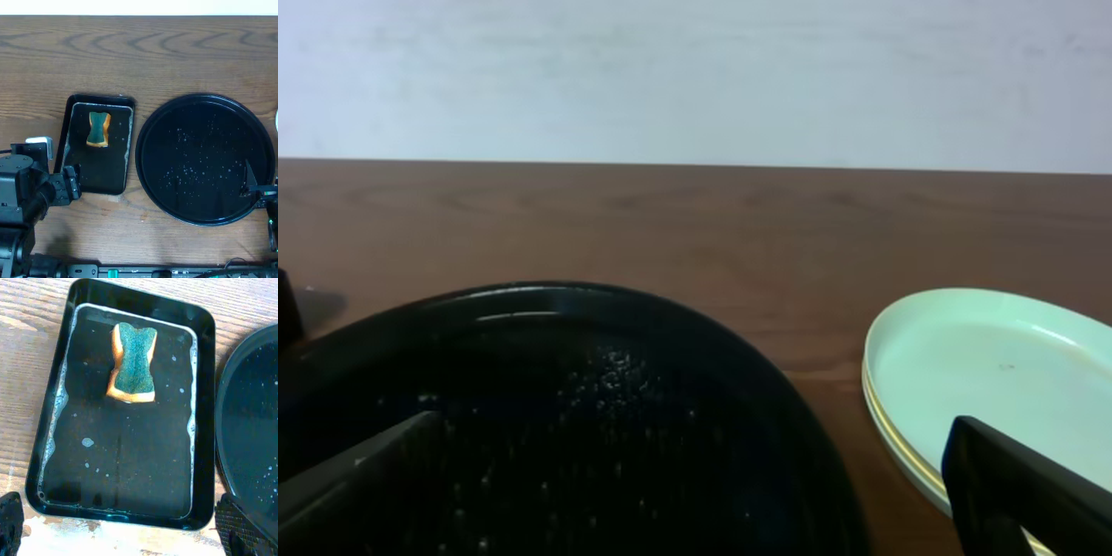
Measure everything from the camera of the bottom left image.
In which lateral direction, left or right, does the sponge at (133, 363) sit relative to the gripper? Right for the sponge at (133, 363).
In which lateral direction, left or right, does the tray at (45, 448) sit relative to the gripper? Left for the tray at (45, 448).
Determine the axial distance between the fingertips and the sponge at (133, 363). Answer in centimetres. Still 21.6cm.
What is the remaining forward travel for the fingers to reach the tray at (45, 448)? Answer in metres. 0.155m forward.
